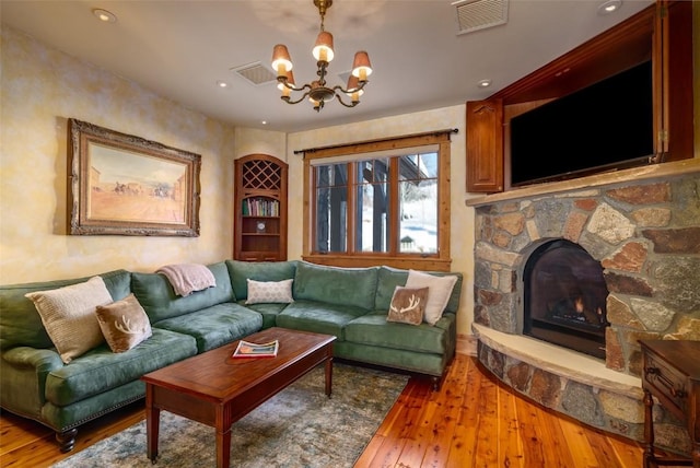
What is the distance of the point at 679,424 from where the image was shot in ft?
6.28

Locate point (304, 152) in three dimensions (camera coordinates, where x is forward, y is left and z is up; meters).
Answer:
(4.52, 0.64, 1.15)

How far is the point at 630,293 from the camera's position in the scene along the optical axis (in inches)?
83.4

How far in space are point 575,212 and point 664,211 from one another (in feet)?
1.65

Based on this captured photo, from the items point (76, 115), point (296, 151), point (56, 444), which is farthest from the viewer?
point (296, 151)

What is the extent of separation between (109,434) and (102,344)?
608mm

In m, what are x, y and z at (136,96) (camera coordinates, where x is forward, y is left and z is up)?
(3.29, 2.20, 1.41)

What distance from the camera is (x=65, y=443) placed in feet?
6.13

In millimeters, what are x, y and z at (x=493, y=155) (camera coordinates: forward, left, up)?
(3387, -1520, 827)

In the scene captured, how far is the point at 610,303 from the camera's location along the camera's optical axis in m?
2.22

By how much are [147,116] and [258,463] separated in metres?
3.44

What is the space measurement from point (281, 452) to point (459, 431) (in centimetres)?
115

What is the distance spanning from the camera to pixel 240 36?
8.02ft

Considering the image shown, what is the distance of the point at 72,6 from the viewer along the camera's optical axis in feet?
7.10

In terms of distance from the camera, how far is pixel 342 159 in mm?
4316

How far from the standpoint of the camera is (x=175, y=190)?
3740 mm

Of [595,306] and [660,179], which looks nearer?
[660,179]

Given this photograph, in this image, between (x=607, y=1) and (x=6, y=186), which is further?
(x=6, y=186)

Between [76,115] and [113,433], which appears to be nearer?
[113,433]

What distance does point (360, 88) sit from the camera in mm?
1977

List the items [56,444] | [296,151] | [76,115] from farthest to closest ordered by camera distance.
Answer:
[296,151]
[76,115]
[56,444]

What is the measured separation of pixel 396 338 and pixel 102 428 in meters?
2.18

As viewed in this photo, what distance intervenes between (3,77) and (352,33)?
2.63 m
